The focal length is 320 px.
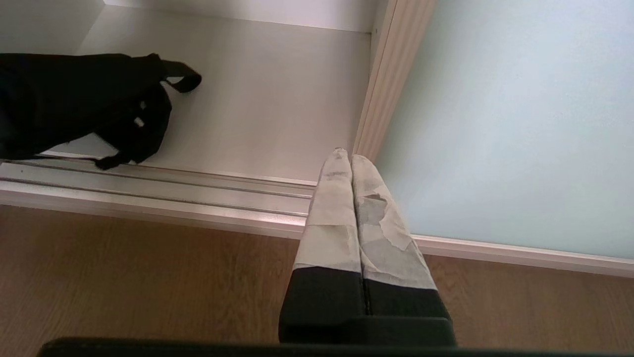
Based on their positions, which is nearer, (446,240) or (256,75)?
(446,240)

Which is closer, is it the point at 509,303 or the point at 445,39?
the point at 445,39

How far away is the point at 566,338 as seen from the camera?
648 mm

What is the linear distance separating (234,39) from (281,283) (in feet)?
2.059

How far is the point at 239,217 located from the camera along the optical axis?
65.1cm

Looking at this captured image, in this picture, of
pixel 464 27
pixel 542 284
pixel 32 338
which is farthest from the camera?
pixel 542 284

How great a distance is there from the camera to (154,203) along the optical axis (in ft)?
2.141

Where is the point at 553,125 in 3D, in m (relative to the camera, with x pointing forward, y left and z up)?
(0.286, -0.212, 0.050)

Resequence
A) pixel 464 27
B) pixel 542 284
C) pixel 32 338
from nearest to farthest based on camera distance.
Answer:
pixel 464 27, pixel 32 338, pixel 542 284

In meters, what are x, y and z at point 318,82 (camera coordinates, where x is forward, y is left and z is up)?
(0.786, 0.003, 0.242)

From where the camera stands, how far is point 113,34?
2.702ft

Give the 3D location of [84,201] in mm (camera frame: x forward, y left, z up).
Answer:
(660, 496, -43)

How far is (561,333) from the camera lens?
65.1 centimetres

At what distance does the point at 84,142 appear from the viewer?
0.699 meters

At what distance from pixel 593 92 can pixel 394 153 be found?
0.175m

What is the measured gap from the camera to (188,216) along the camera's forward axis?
2.153ft

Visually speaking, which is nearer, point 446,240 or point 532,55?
point 532,55

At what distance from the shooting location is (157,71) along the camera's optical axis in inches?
23.82

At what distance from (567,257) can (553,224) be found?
220 mm

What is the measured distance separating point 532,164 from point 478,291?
1.395 ft

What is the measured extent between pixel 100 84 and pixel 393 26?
0.502 meters

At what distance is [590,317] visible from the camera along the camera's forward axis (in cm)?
67.0

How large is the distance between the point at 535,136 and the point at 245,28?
0.777 m
